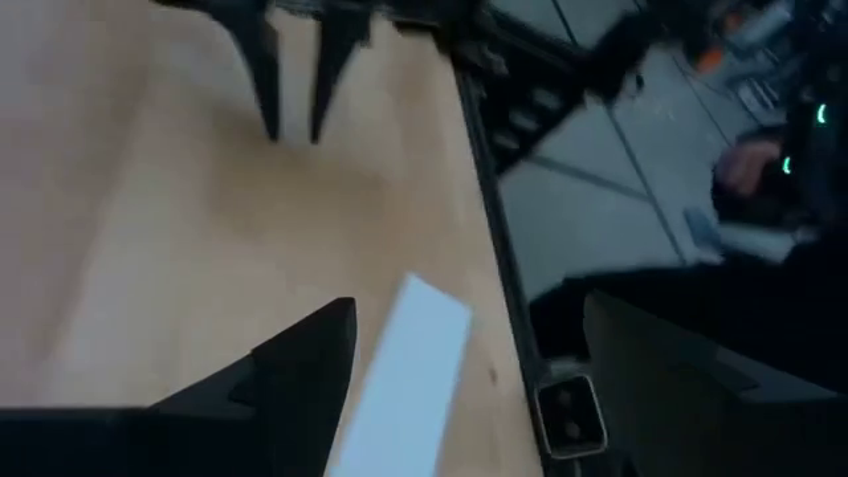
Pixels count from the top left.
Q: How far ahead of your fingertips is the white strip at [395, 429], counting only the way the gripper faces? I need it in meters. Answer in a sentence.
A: The axial distance from the jaws to the white strip at [395, 429] is 0.085 m.
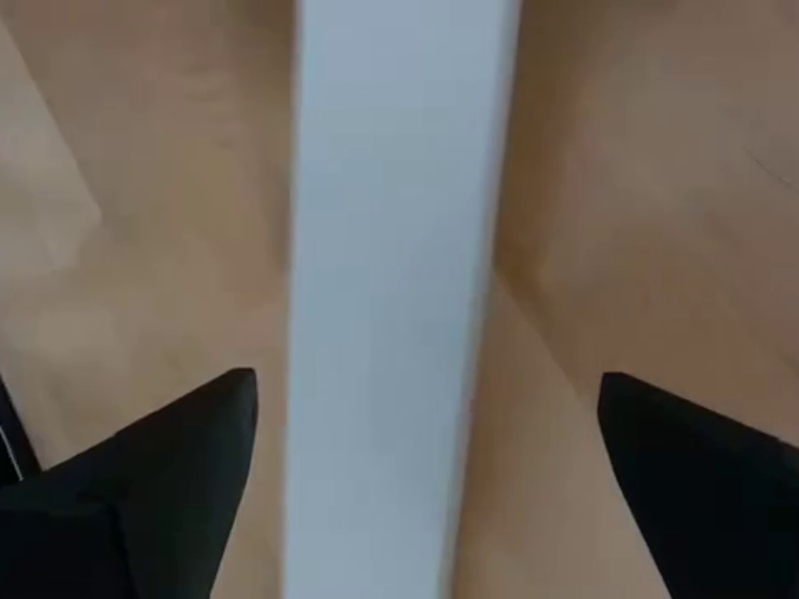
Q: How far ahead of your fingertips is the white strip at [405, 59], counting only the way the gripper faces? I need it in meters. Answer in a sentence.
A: The axial distance from the jaws to the white strip at [405, 59] is 0.038 m.
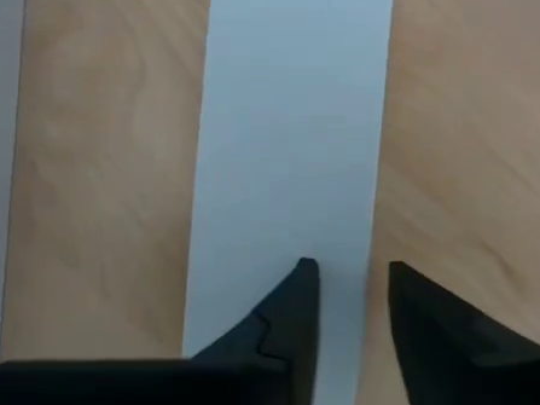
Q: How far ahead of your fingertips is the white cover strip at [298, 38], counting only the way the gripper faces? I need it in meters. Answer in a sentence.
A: The axial distance from the jaws to the white cover strip at [298, 38] is 0.028 m.
